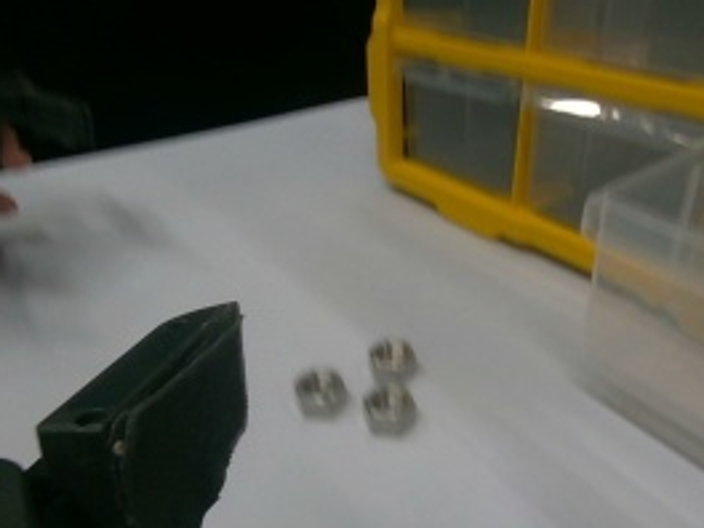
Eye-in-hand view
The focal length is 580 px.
> Would the steel nut at (318, 388) be narrow enough for fingers opened to 1 centimeter?
A) No B) Yes
A
> In camera-relative terms, what left/right, up/down and forward/back movement carries the hex nut at (393, 364) to the position of the steel nut at (318, 388)?
A) right: 3.3 centimeters / down: 0.9 centimeters / back: 1.7 centimeters B) left: 3.3 centimeters / down: 0.9 centimeters / back: 1.7 centimeters
B
